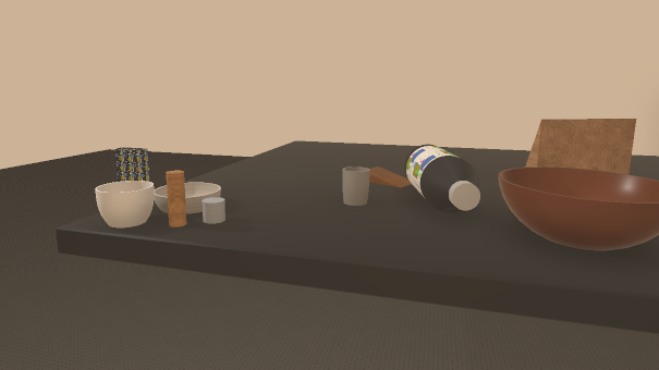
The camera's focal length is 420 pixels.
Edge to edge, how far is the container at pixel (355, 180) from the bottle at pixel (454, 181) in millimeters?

60

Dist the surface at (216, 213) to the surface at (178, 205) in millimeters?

40

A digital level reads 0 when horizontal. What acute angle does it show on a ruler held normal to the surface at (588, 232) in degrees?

35

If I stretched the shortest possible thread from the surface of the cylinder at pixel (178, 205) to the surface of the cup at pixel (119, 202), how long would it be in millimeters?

19

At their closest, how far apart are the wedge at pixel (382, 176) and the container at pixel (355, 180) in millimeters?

96

